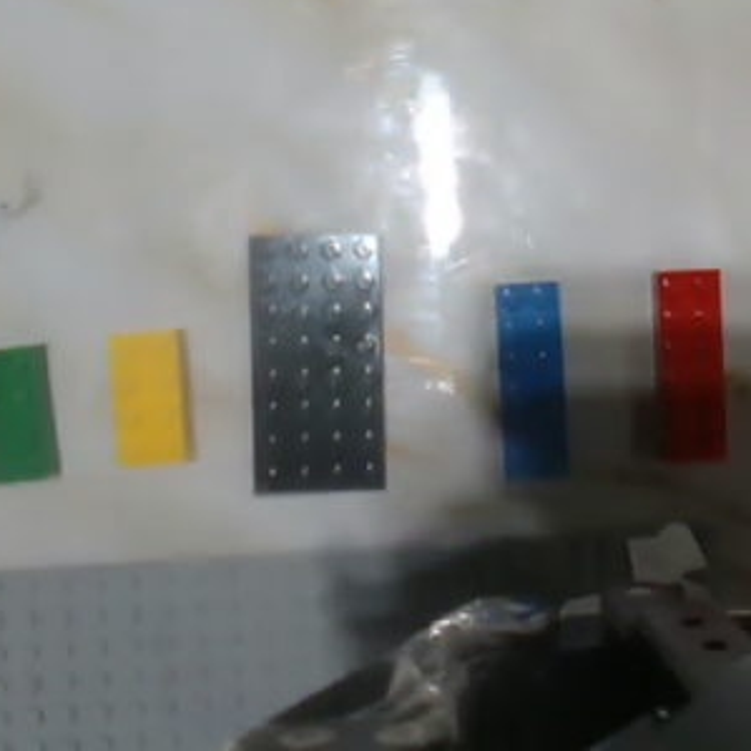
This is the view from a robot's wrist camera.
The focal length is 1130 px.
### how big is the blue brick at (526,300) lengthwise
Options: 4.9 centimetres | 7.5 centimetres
4.9 centimetres

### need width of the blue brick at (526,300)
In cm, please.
1.6 centimetres

